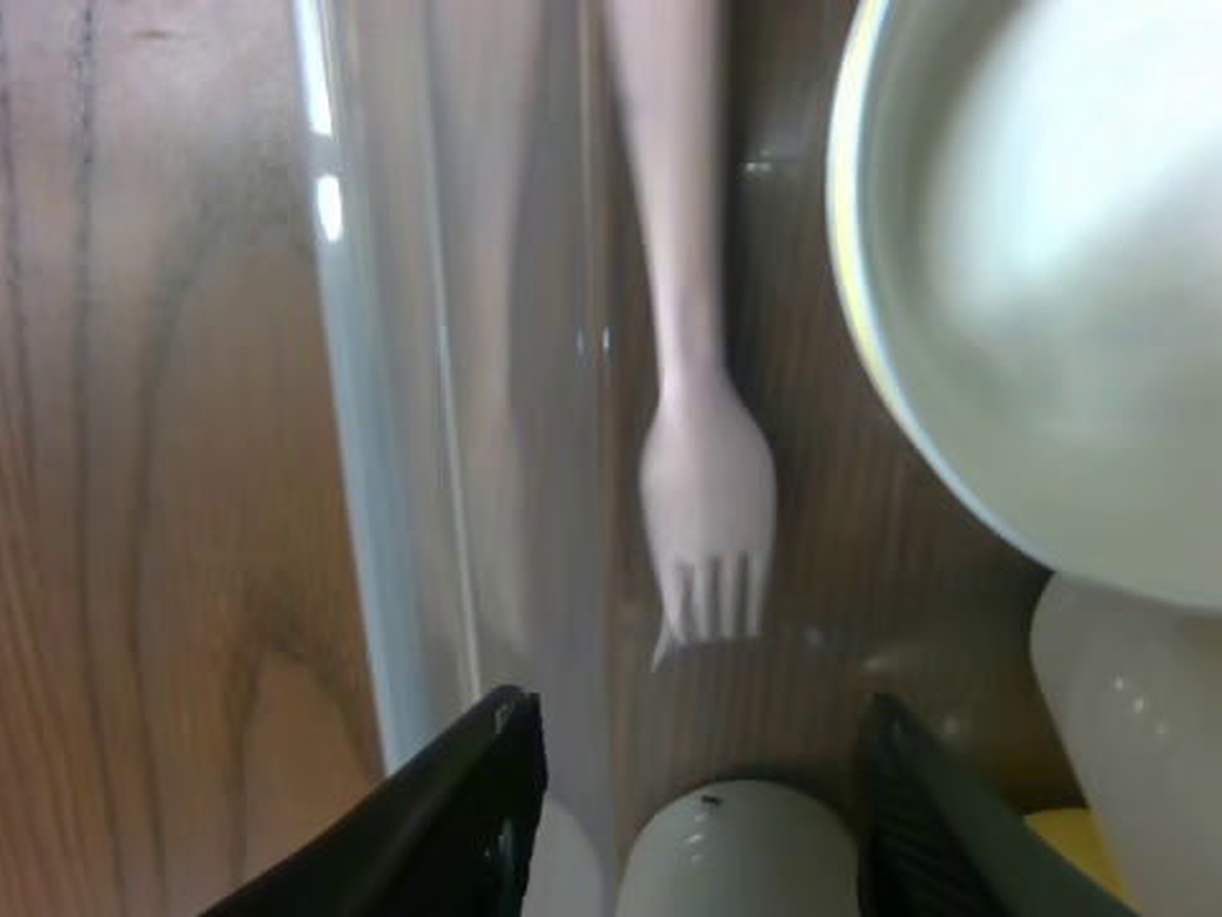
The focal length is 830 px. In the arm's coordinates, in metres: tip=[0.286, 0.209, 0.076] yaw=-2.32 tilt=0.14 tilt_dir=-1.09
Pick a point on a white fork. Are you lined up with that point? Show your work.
White fork: pixel (709, 467)
Where the gripper would land: (670, 490)
Gap right in the image ≈ 0.008 m
Gap up in the image ≈ 0.006 m
Image right, in the arm's axes = (cos(yaw), sin(yaw)) = (cos(-2.32), sin(-2.32)) = (-0.681, -0.732)
Image up, in the arm's axes = (-sin(yaw), cos(yaw)) = (0.732, -0.681)
Move = gap right * image right + gap up * image up = 0.008 * (-0.681, -0.732) + 0.006 * (0.732, -0.681) = (-0.001, -0.010) m
Goal = tip + move = (0.286, 0.209) + (-0.001, -0.010) = (0.285, 0.199) m
Distance to move = sqrt((-0.001)^2 + (-0.010)^2) = 0.010 m
Lined up (within 0.02 m)? 0.010 < 0.02, so yes
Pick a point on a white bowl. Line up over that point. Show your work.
White bowl: pixel (1190, 192)
Where the gripper would land: (670, 490)
Gap right in the image ≈ 0.100 m
Gap up in the image ≈ 0.063 m
Image right, in the arm's axes = (cos(yaw), sin(yaw)) = (cos(-2.32), sin(-2.32)) = (-0.681, -0.732)
Image up, in the arm's axes = (-sin(yaw), cos(yaw)) = (0.732, -0.681)
Move = gap right * image right + gap up * image up = 0.100 * (-0.681, -0.732) + 0.063 * (0.732, -0.681) = (-0.022, -0.116) m
Goal = tip + move = (0.286, 0.209) + (-0.022, -0.116) = (0.264, 0.093) m
Distance to move = sqrt((-0.022)^2 + (-0.116)^2) = 0.118 m
Already lined up (within 0.02 m)? 0.118 >= 0.02, so no
